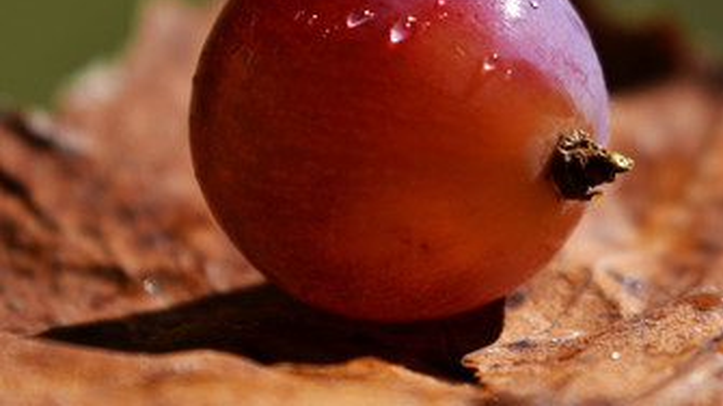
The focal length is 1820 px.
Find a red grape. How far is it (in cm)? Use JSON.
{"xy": [398, 115], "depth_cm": 7.8}
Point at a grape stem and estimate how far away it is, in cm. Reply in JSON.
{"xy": [583, 165], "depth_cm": 7.9}
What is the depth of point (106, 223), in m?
0.096
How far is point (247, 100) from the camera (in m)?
0.080
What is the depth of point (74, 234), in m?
0.094
